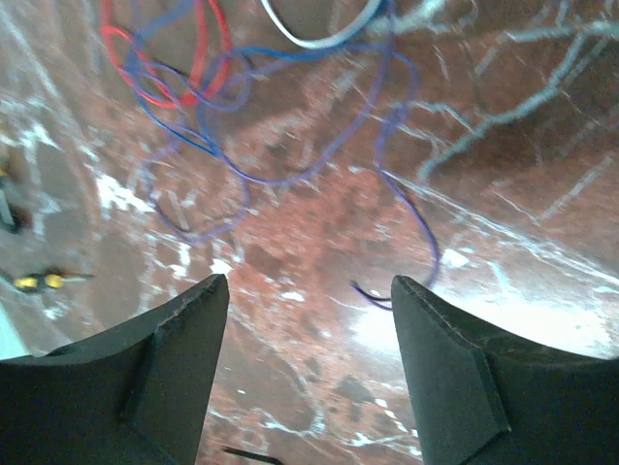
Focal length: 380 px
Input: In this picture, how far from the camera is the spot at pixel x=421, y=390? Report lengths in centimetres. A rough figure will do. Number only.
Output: 11
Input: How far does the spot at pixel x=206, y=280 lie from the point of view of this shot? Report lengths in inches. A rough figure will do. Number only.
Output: 5
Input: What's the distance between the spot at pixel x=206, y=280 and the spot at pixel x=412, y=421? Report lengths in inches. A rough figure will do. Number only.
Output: 7
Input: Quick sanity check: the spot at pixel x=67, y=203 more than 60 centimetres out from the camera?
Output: No.
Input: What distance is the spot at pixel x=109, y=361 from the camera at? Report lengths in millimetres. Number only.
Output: 63
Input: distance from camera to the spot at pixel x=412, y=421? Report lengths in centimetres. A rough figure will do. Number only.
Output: 24
